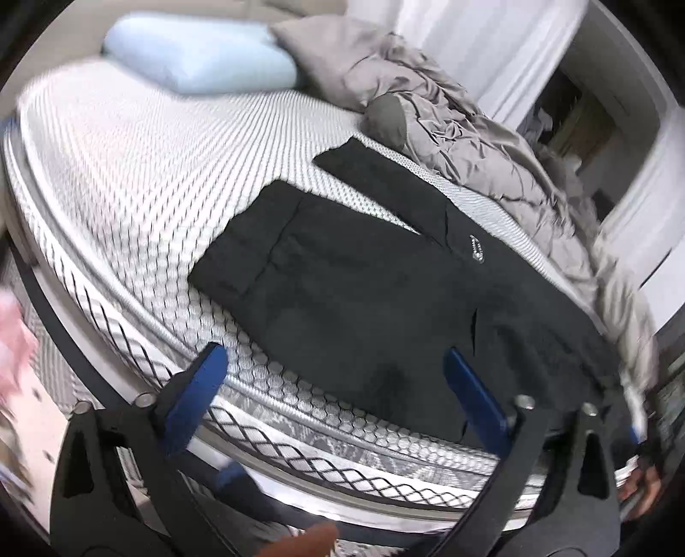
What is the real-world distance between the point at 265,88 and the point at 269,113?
0.16 m

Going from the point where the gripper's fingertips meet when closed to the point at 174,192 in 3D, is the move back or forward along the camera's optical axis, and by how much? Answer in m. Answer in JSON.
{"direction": "forward", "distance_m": 0.078}

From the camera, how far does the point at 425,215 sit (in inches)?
14.66

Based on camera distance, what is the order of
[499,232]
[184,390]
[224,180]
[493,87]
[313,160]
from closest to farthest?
[184,390]
[224,180]
[313,160]
[499,232]
[493,87]

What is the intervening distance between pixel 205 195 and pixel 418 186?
340mm

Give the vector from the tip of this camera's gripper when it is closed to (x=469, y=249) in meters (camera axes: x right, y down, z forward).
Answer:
(0.205, -0.068, 0.231)

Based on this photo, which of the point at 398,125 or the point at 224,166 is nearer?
the point at 224,166

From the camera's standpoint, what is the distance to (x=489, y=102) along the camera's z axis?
150.0 centimetres

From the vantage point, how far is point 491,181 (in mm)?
662

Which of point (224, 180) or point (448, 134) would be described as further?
point (448, 134)

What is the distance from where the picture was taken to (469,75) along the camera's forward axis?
1429 mm

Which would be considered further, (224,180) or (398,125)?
(398,125)

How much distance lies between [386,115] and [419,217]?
16.00 inches

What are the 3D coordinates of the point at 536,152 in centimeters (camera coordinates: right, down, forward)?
(90.6, -53.7, 83.1)

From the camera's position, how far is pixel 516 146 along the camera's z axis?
0.68 metres

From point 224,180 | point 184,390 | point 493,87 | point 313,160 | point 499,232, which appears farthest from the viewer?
point 493,87

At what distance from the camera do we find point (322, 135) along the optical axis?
18.42 inches

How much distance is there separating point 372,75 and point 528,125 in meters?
3.62

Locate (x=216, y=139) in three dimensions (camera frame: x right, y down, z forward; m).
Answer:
(-0.163, -0.180, 0.301)

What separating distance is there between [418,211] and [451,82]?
754mm

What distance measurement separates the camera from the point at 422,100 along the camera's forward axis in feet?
2.20

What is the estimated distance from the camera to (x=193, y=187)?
225 millimetres

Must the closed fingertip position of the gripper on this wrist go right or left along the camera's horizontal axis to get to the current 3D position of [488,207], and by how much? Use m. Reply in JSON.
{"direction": "right", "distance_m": 0.432}

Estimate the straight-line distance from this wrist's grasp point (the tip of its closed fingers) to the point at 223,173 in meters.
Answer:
0.23

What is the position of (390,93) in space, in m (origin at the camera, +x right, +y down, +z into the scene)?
(0.169, -0.552, 0.664)

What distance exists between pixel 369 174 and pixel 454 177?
16.06 inches

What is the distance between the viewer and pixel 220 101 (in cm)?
39.4
